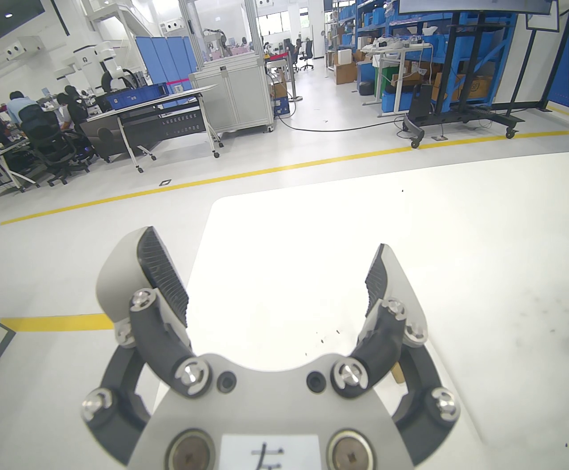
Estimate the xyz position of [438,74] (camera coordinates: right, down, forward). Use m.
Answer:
(1.666, -1.662, 2.026)

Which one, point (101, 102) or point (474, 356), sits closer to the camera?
point (474, 356)

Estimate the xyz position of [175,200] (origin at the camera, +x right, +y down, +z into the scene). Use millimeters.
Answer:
(-963, -336, 2009)

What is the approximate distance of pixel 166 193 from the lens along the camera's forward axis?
7.004 feet

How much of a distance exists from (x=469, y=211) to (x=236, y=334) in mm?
445

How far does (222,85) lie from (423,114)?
2249 mm

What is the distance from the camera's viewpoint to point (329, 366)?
63 mm

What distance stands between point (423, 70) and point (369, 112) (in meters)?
0.742

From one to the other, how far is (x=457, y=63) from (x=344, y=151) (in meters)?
1.330

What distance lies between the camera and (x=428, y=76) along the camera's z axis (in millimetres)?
2143

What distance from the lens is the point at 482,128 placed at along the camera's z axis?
202.6 cm

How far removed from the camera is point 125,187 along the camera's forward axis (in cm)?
244.0

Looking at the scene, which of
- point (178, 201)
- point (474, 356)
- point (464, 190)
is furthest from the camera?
point (178, 201)

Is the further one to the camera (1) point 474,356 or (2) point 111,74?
(2) point 111,74

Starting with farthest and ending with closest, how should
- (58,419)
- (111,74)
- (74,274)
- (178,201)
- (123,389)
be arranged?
(111,74) → (178,201) → (74,274) → (58,419) → (123,389)

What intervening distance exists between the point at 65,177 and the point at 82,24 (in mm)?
3920

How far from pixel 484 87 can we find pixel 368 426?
10.985 ft

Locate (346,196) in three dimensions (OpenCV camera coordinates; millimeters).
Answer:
(149, -81, 446)

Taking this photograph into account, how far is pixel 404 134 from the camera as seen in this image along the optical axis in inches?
85.64

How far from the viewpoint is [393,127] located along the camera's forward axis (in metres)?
2.340

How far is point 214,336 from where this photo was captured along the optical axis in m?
0.285

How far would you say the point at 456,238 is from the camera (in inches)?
12.98

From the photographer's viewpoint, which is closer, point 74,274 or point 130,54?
point 74,274
